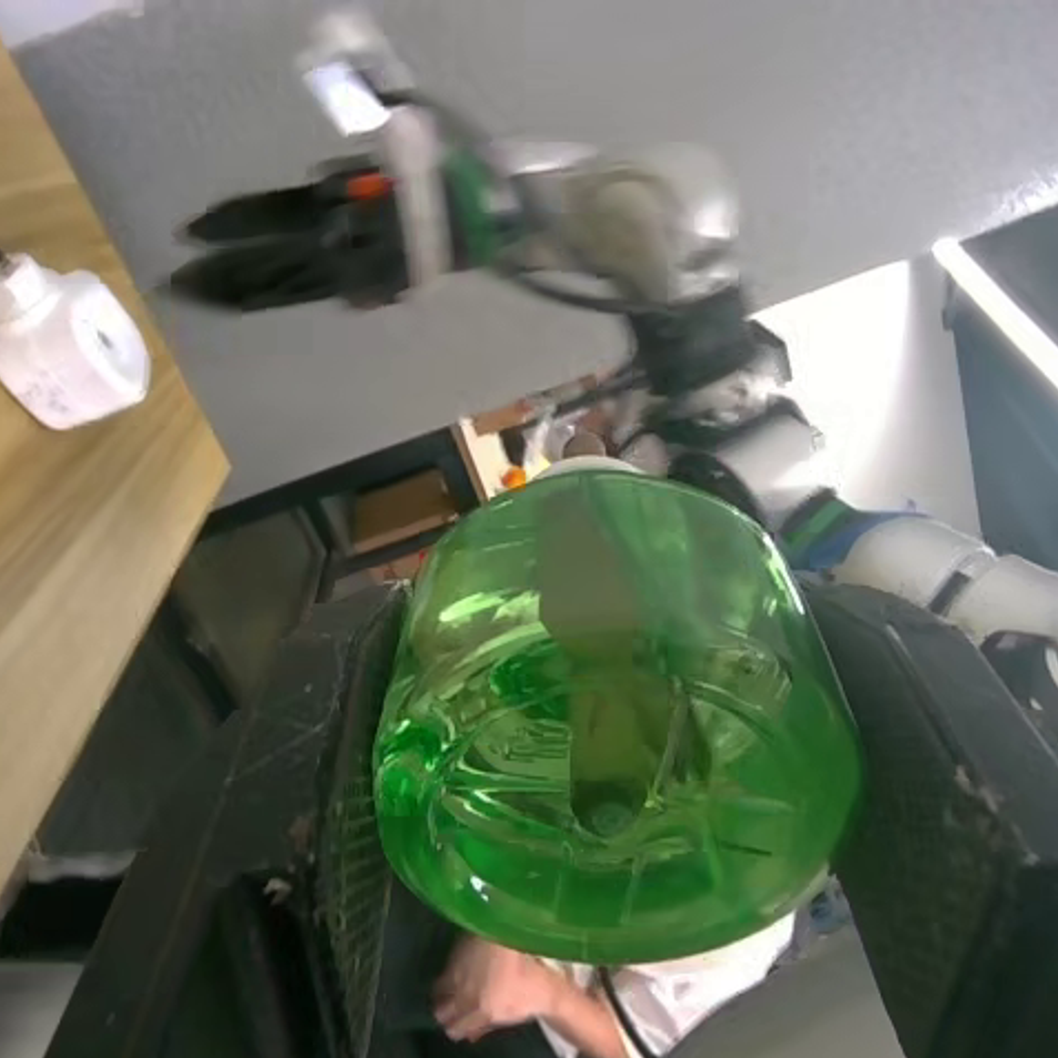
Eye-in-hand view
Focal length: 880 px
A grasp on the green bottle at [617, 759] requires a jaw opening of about 4 centimeters.
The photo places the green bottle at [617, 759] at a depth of 8 centimeters.
